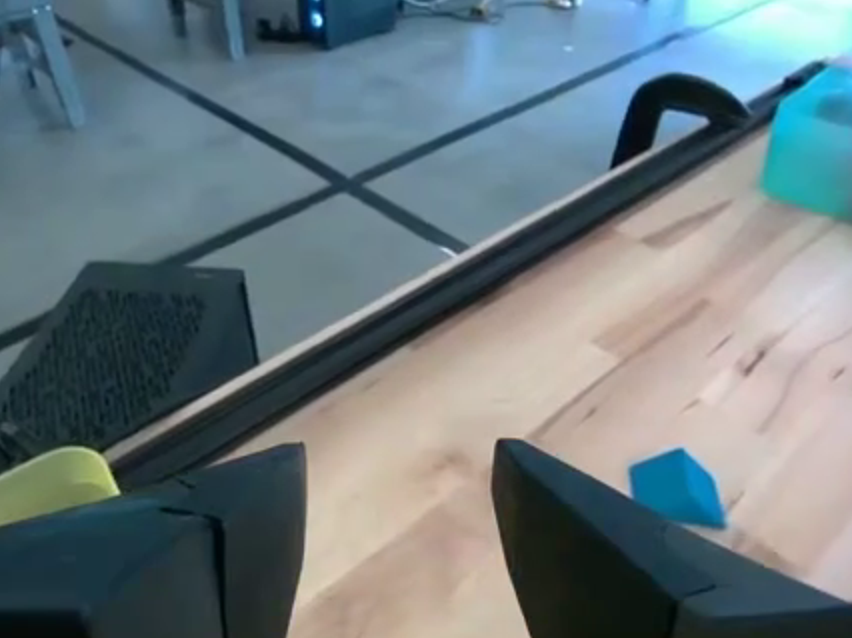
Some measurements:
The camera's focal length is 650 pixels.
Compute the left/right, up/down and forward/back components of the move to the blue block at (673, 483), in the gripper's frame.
14.9 cm to the right / 10.5 cm down / 17.3 cm forward
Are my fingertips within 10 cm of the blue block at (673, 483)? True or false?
false
